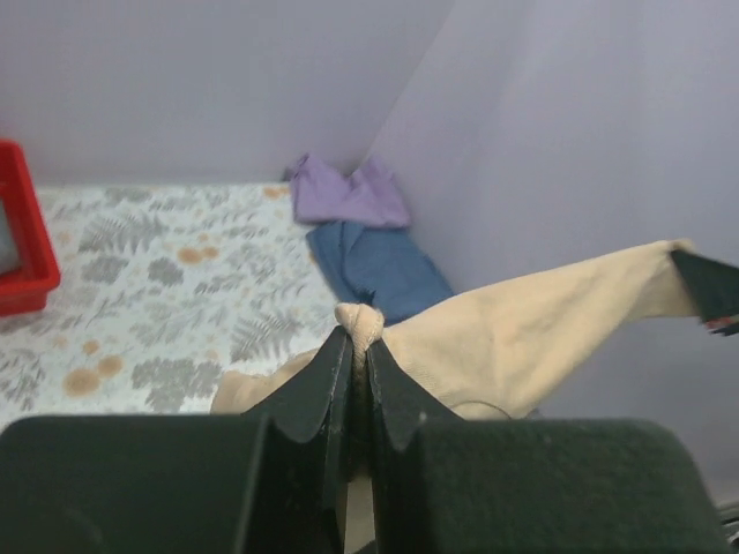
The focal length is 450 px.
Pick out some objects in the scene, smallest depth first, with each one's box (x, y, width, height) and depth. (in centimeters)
1. red plastic basket: [0, 140, 60, 176]; 55.8 cm
2. blue folded cloth: [307, 222, 147, 102]; 100.4 cm
3. purple folded cloth: [289, 155, 121, 74]; 109.6 cm

